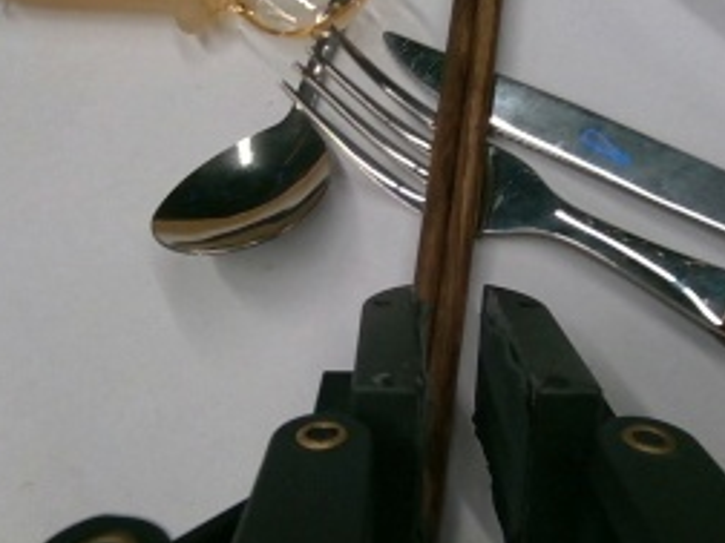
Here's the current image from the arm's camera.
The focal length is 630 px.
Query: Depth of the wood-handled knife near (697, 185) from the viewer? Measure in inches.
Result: 5.1 inches
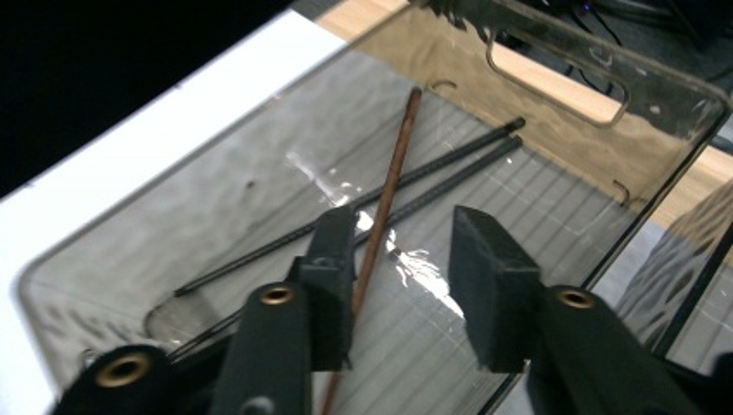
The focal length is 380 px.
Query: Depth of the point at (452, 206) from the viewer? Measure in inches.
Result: 8.8 inches
